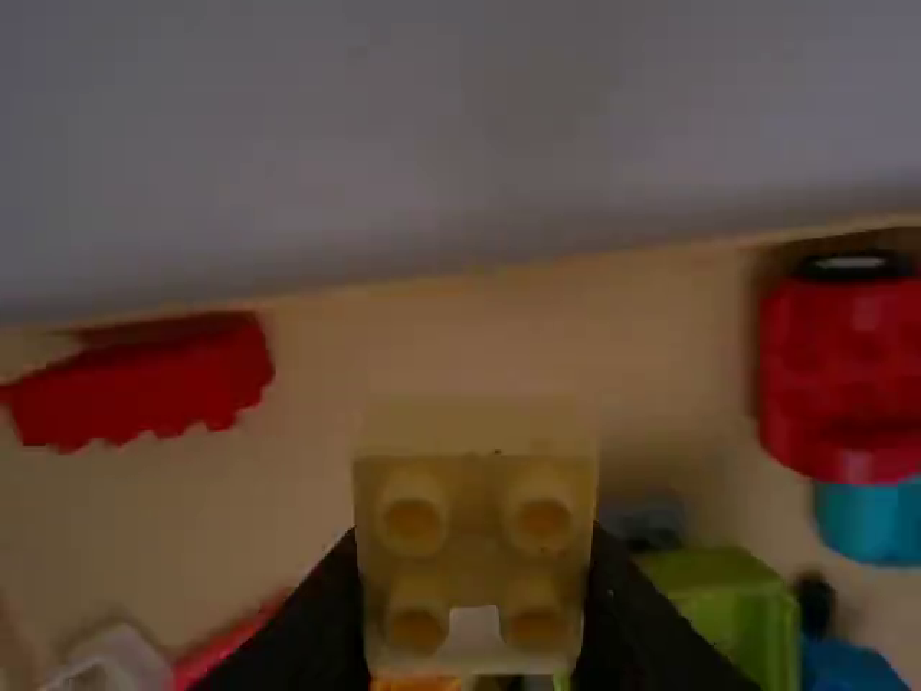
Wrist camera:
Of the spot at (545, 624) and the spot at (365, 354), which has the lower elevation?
It's the spot at (365, 354).
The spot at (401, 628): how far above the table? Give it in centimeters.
Its height is 10.2 centimeters.
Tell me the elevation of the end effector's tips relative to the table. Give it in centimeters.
The drop is 8.4 centimeters.
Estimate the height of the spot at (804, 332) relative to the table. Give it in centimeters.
It's 2.1 centimeters up.
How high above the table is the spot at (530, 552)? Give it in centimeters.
It's 10.0 centimeters up.
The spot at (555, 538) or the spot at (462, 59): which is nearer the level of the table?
The spot at (462, 59) is lower.
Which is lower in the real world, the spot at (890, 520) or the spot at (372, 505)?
It's the spot at (890, 520).
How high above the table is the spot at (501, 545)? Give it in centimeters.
Its height is 9.9 centimeters.
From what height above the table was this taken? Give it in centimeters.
It's 16.6 centimeters up.
